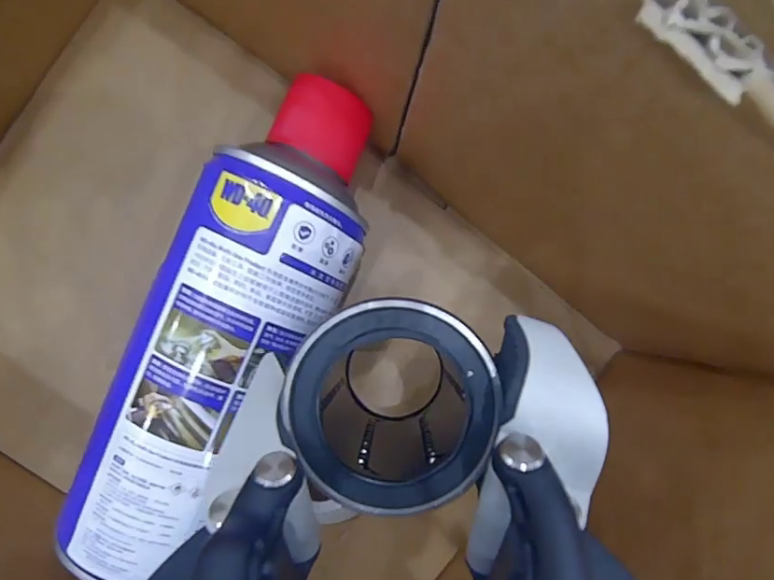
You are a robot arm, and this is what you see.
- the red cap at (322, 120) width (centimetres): 3
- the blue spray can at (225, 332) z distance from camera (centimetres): 14
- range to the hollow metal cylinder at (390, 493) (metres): 0.10
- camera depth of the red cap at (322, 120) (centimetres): 15
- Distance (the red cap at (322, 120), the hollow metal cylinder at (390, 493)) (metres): 0.13
